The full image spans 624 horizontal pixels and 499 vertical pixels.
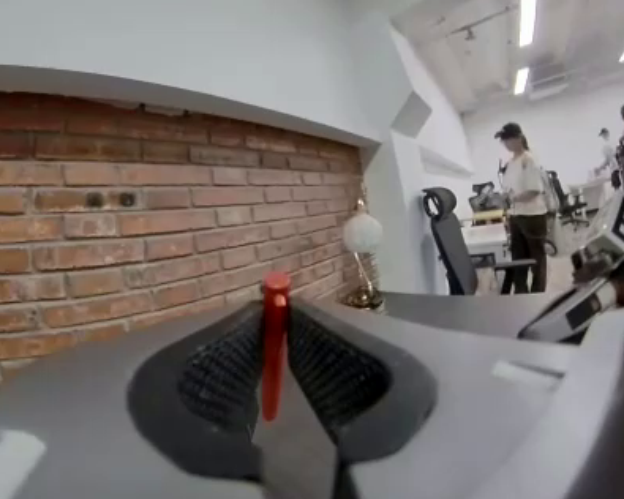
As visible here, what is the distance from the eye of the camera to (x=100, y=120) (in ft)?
1.116

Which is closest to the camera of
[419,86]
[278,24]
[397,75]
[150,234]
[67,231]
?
[67,231]

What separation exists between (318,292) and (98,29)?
0.990 m

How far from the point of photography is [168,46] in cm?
32.5

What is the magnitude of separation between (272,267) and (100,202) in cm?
50.4

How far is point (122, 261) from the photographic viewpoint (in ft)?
1.369

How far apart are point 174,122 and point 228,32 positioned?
0.300m

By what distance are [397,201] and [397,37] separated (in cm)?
89.2

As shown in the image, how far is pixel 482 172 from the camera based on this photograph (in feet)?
14.560

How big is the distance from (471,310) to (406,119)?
0.910m

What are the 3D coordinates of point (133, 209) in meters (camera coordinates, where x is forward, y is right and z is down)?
(0.427, -0.390, -0.071)

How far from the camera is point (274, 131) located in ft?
2.422

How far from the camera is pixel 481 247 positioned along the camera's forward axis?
1645 mm

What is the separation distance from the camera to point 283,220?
771 mm

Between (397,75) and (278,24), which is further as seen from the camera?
(397,75)

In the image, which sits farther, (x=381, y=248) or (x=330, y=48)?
(x=381, y=248)

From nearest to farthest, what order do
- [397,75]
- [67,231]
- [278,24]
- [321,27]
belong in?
[67,231], [278,24], [321,27], [397,75]

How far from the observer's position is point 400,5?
2.784ft

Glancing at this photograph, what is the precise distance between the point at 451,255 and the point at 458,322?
47.4 centimetres

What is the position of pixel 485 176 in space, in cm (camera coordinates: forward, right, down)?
(441.0, 368.5, -130.6)

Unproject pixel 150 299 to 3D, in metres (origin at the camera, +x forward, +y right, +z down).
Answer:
(0.468, -0.351, 0.130)

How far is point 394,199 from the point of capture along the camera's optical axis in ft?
3.674
